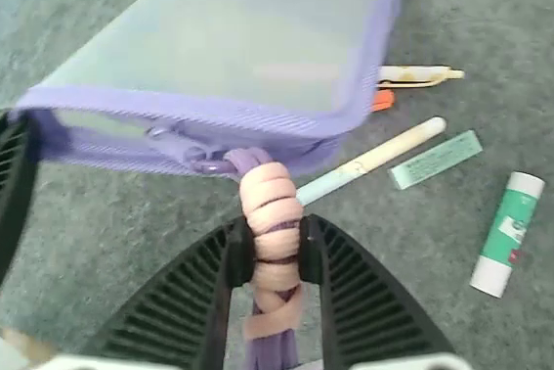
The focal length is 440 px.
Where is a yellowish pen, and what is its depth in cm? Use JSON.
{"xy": [417, 73], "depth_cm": 30.8}
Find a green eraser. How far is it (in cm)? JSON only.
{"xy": [435, 160], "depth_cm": 30.6}
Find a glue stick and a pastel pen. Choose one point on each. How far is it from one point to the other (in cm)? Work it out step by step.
Glue stick: at (505, 231), depth: about 29.0 cm
Pastel pen: at (378, 158), depth: about 30.7 cm
Gap across the image: about 9.2 cm
Depth gap = 30.7 - 29.0 = 1.7 cm
Straight-line distance = sqrt(gap across the image^2 + depth gap^2) = sqrt(9.2^2 + 1.7^2) = 9.4 cm
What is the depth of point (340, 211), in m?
0.307
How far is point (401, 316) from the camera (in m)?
0.090
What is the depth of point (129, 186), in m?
0.316
